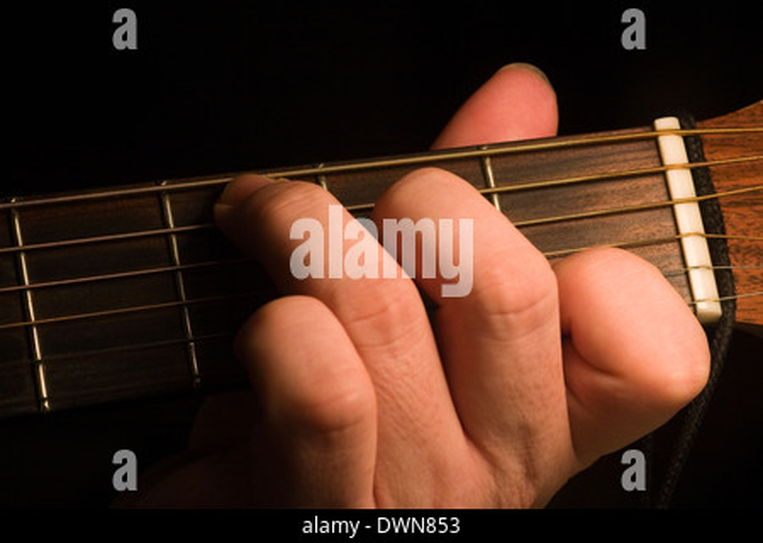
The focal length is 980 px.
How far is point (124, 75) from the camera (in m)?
0.27
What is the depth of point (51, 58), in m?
0.27
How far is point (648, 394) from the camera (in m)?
0.20
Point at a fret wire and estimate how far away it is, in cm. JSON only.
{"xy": [31, 318], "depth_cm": 21.7}
